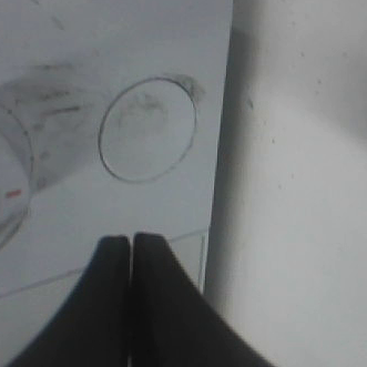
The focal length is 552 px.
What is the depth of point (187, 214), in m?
0.201
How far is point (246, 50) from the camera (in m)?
0.203
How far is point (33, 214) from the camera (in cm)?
16.8
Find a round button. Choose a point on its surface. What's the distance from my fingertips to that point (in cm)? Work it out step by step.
Where the fingertips would meet: at (128, 277), depth ≈ 12.0 cm
Round button: at (148, 133), depth ≈ 17.6 cm
Ahead = object depth - fingertip depth = 17.6 - 12.0 = 5.6 cm
Right of the fingertips ≈ 0.7 cm
Down from the fingertips ≈ -3.1 cm
Total distance = sqrt(ahead^2 + right^2 + down^2) = sqrt(5.6^2 + 0.7^2 + (-3.1)^2) = 6.4 cm
